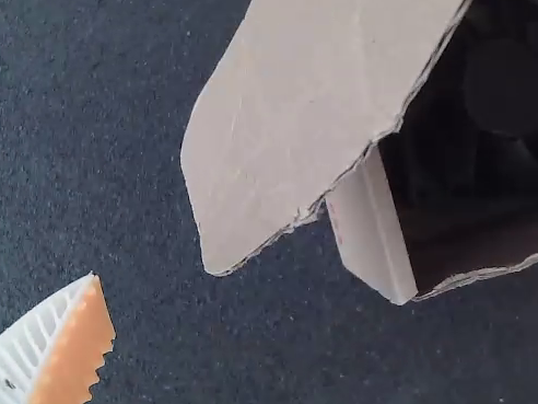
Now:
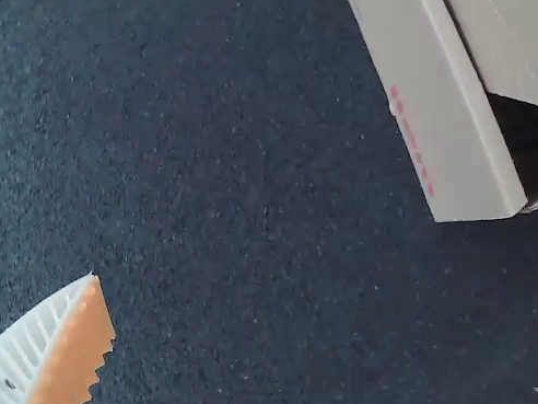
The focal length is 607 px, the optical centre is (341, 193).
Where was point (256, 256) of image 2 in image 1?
[184, 280]
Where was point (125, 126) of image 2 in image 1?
[72, 144]
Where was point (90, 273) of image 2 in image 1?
[33, 279]
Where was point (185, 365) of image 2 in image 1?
[114, 370]
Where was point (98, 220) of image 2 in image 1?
[43, 232]
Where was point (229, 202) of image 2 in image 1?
[162, 227]
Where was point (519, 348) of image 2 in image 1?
[421, 384]
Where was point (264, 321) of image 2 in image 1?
[187, 339]
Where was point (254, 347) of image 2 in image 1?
[177, 361]
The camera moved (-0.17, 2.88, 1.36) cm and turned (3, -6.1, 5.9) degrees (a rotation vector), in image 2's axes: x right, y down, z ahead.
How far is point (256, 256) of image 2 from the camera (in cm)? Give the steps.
Match in image 1: (184, 280)
Lens distortion: too large to triangulate
Depth by eye ~ 22.6 cm
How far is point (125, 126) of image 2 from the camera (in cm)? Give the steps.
Match in image 1: (72, 144)
Lens distortion: too large to triangulate
Depth by eye ~ 22.7 cm
